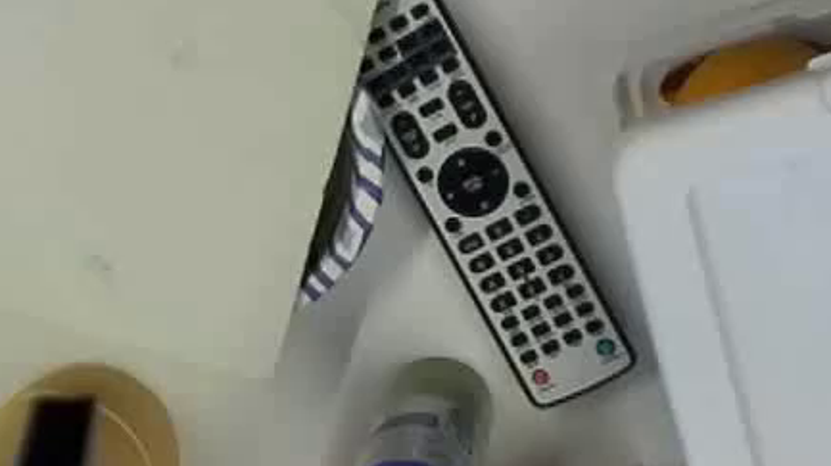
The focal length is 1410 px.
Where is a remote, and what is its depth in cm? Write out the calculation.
Location: (457, 154)
Endpoints: (378, 7), (588, 388)
Size in pixels = sqrt((588 - 378)^2 + (388 - 7)^2) = 435 px
Physical size ≈ 18.7 cm
Depth = focal length * physical size / size in pixels = 1410 * 18.7 / 435 = 60.6 cm
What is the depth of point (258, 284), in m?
0.596
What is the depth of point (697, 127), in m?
0.479
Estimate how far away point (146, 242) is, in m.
0.609
